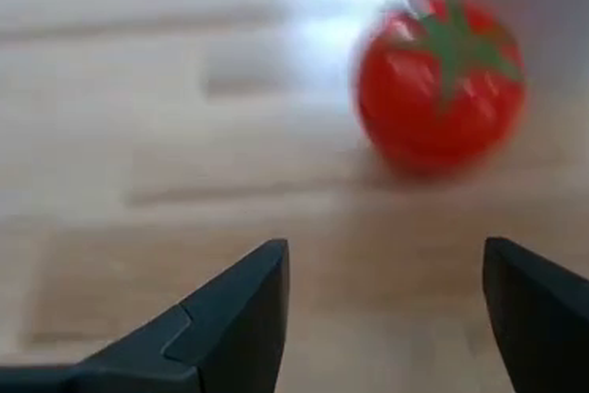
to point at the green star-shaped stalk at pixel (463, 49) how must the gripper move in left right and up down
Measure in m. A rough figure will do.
About 0.02 m to the right and 0.04 m up.

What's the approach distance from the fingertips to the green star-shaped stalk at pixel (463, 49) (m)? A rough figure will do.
Around 0.05 m forward.

